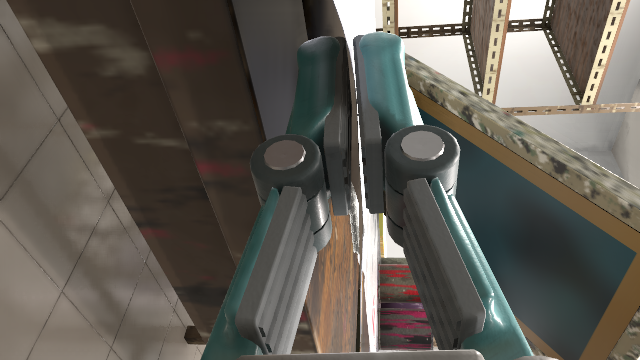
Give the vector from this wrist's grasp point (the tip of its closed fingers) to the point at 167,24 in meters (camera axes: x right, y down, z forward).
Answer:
(-0.054, -0.025, 0.014)

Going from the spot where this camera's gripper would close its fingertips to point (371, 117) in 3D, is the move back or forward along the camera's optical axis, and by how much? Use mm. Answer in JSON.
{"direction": "back", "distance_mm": 24}

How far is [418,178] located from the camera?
9.7cm

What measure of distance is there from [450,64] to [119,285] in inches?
123.00

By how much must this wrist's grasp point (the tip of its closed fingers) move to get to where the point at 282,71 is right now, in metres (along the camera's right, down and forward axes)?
(-0.024, -0.024, 0.073)

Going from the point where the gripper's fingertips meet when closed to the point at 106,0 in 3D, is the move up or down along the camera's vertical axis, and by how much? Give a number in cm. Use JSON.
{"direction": "up", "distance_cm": 5.0}

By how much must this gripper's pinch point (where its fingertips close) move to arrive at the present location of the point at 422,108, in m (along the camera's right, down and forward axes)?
(0.187, -0.116, 0.826)

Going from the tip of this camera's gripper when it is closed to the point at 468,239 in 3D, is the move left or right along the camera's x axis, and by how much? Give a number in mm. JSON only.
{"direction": "right", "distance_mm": 18}

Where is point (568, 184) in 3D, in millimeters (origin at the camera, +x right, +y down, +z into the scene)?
(363, 7, 736)

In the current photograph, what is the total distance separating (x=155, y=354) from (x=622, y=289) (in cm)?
149.1

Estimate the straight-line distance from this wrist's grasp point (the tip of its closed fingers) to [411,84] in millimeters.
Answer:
851

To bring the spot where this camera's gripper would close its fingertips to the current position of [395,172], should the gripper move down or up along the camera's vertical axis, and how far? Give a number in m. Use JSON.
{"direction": "down", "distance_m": 0.019}

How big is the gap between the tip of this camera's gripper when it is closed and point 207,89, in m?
0.055

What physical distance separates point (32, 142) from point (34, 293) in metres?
0.349

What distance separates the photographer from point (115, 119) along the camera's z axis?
0.244 metres

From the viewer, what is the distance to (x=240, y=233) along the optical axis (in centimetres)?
21.7

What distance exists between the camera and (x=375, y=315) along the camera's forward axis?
39.01 inches

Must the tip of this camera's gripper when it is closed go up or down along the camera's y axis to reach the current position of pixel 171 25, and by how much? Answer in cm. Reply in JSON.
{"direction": "up", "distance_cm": 2.5}

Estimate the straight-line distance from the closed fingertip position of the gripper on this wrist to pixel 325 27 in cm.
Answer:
6.7

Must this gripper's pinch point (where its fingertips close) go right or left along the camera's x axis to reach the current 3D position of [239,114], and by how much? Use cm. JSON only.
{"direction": "left", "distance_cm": 3.6}
